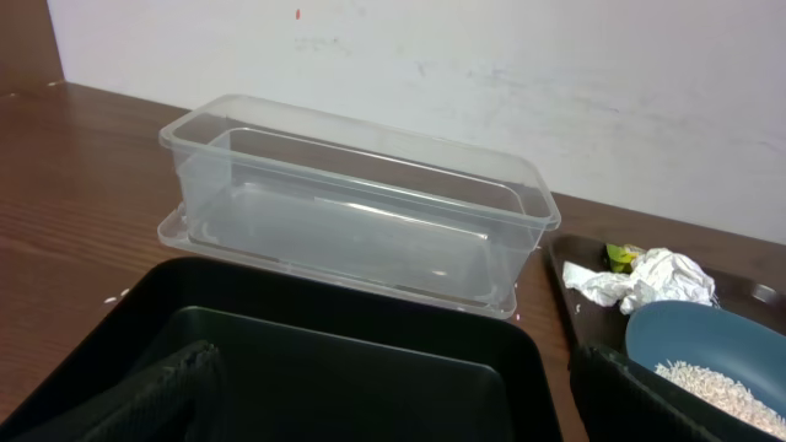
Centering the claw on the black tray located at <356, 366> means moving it 2.7 cm left and 14.2 cm down.
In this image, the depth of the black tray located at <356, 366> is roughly 28.0 cm.
